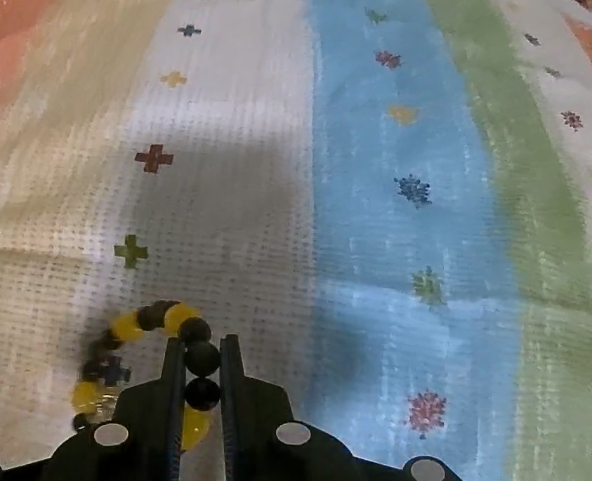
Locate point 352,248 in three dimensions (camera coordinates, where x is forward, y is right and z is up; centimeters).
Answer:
(20.7, 2.7, -0.4)

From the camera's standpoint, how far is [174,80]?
240 mm

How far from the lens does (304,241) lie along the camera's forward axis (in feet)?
0.670

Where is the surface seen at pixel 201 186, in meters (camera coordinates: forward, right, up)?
(0.209, -0.046, 0.027)

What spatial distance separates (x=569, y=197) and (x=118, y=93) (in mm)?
307

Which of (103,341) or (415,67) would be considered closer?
(103,341)

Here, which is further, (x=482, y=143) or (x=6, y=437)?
(x=482, y=143)

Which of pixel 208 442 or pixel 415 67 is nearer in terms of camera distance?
pixel 208 442

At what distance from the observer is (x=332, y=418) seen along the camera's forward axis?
169mm

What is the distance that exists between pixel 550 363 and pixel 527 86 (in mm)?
233

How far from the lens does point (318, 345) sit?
0.182m

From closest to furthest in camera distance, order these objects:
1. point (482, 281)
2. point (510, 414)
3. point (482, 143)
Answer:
1. point (510, 414)
2. point (482, 281)
3. point (482, 143)

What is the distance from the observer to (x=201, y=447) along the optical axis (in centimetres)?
15.4

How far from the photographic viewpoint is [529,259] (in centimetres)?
22.8

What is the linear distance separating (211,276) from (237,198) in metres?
0.043

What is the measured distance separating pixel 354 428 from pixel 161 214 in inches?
5.17

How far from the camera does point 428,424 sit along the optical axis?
175mm

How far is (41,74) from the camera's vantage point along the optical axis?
228 mm

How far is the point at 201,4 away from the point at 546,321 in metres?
0.309

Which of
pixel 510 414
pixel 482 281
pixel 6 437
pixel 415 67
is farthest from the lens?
pixel 415 67

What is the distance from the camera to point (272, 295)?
0.188 metres

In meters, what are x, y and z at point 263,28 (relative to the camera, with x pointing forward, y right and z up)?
(0.276, -0.017, 0.148)

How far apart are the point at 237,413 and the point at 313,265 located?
11.9cm
